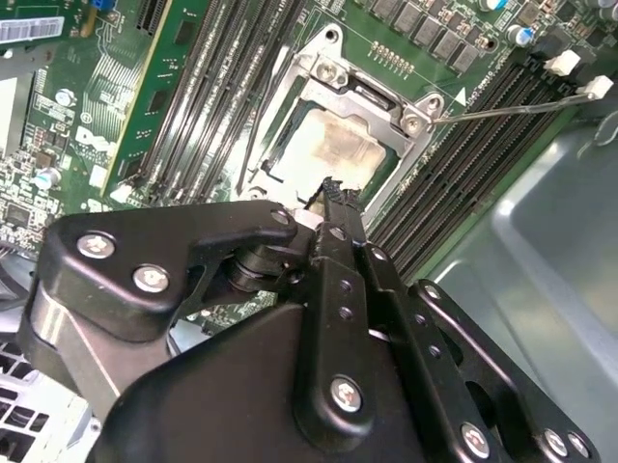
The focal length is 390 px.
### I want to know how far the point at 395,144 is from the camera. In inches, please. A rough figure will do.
7 inches, roughly.

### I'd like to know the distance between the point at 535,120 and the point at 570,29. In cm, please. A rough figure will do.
I get 4 centimeters.

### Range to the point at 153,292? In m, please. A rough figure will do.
That's 0.07 meters.

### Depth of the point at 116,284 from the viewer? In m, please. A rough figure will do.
I'd estimate 0.06 meters.

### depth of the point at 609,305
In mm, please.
135 millimeters from the camera.

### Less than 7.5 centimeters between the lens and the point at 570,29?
no

